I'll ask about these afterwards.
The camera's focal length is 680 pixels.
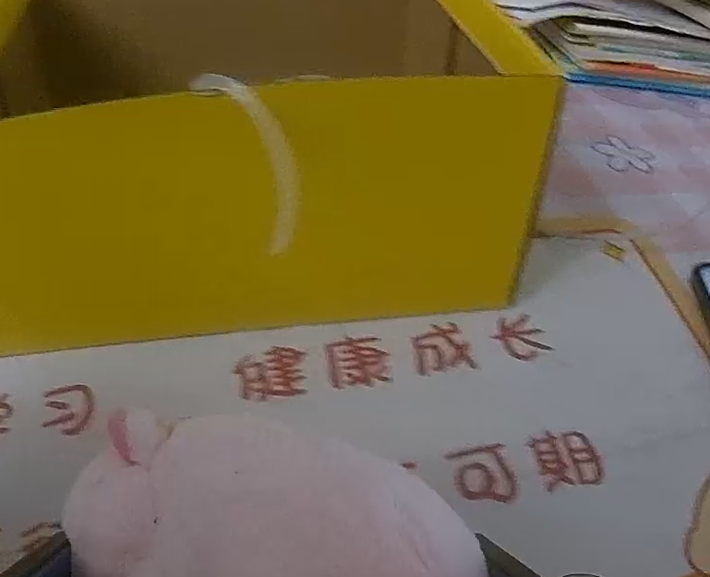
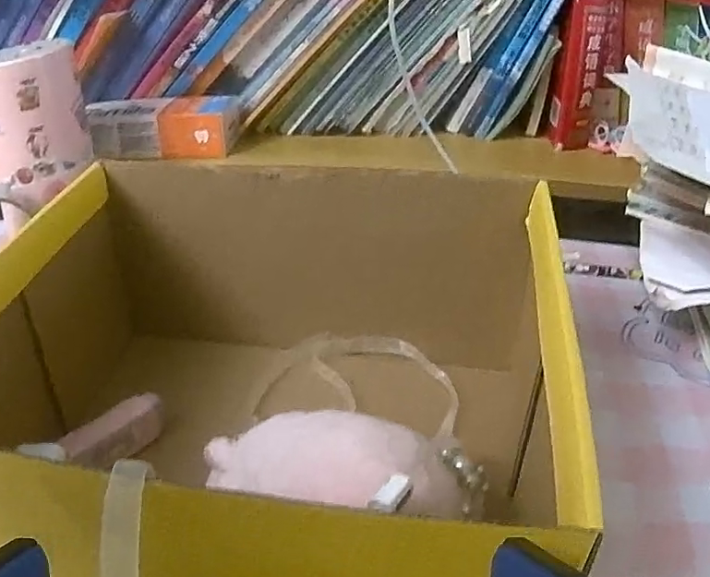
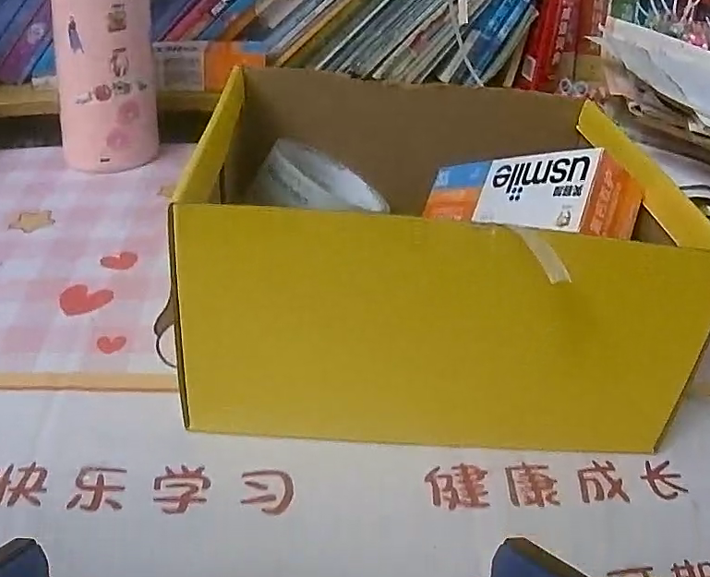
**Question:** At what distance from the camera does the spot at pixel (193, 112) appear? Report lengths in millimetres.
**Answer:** 645 millimetres

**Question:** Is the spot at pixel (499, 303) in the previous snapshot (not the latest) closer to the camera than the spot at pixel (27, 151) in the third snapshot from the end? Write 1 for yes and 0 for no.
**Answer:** 0

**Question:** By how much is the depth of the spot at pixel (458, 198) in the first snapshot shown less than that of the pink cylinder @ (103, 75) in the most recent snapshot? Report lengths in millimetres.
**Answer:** 249 millimetres

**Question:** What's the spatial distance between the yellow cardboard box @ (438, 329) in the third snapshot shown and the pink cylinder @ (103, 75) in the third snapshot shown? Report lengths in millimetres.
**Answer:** 378 millimetres

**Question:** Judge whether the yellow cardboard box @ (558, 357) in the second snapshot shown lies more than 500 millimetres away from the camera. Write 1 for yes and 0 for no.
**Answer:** 0

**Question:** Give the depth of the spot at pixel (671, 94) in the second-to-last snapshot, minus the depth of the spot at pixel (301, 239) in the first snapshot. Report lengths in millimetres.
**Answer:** 167 millimetres

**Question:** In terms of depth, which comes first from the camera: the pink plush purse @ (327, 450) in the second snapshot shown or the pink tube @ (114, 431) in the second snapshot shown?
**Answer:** the pink plush purse

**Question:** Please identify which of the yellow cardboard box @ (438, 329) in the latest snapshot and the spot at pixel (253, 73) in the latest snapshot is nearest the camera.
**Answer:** the yellow cardboard box @ (438, 329) in the latest snapshot

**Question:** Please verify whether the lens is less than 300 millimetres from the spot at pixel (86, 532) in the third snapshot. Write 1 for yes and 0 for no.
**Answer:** 1

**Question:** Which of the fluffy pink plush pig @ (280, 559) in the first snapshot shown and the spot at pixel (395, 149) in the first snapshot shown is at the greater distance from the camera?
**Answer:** the spot at pixel (395, 149) in the first snapshot shown

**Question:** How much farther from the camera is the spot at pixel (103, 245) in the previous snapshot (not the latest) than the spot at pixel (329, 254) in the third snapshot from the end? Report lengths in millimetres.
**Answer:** 94 millimetres

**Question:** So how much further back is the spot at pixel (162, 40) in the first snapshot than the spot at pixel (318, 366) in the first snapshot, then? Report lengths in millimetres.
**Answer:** 116 millimetres

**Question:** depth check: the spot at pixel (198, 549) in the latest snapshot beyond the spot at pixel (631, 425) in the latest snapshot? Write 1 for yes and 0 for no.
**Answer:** 0

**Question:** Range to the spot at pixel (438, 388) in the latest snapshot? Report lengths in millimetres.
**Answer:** 300 millimetres

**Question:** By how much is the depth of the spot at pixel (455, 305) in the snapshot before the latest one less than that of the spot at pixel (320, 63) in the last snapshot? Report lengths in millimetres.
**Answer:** 312 millimetres

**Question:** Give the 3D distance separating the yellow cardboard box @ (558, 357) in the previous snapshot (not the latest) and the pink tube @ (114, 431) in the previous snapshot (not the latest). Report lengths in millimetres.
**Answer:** 209 millimetres

